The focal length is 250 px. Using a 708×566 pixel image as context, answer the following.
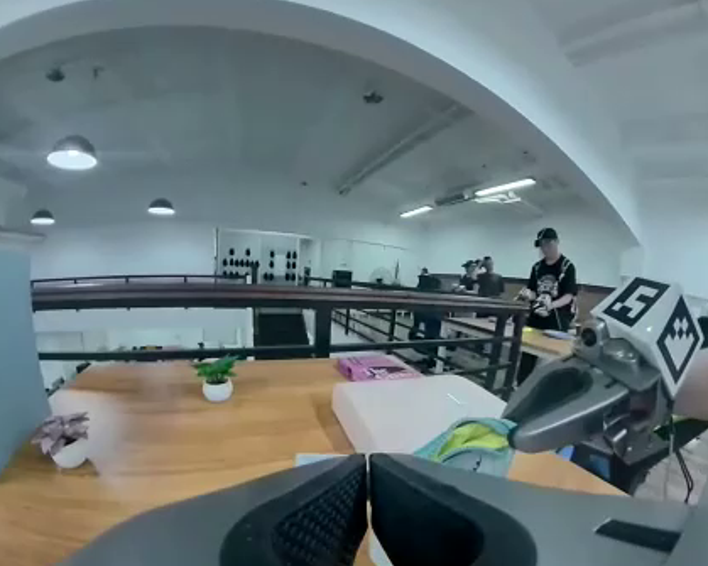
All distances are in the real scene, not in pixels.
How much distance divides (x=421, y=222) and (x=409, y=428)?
671.6cm

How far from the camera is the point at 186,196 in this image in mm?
5340

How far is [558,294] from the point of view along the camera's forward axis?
6.610ft

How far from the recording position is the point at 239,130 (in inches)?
154.30

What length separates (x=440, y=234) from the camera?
6.213 meters

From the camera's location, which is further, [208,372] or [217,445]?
[208,372]

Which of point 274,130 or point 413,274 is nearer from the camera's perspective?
point 274,130

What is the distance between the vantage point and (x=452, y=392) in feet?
1.565

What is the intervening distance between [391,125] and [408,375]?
4.128 metres

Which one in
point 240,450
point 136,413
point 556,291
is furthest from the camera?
point 556,291

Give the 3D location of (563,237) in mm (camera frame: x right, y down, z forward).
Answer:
(3931, -1016, 4067)

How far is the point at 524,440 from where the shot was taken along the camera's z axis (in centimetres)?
14.7

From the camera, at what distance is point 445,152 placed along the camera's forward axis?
13.661 ft

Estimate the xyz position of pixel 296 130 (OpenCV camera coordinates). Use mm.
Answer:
(-945, -2554, 4030)

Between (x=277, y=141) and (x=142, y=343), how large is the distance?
5.598 metres

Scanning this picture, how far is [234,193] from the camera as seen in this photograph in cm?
565.4

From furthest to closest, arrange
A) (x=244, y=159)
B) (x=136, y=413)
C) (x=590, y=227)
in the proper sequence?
(x=244, y=159)
(x=590, y=227)
(x=136, y=413)

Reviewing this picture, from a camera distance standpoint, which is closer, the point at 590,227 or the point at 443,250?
the point at 590,227

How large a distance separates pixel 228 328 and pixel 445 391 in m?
6.615

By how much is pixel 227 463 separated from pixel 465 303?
1.188 meters

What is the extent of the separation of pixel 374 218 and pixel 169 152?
4.794 m

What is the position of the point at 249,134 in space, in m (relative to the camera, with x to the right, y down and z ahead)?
(-1.769, -2.594, 4.047)

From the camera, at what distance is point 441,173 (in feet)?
16.120
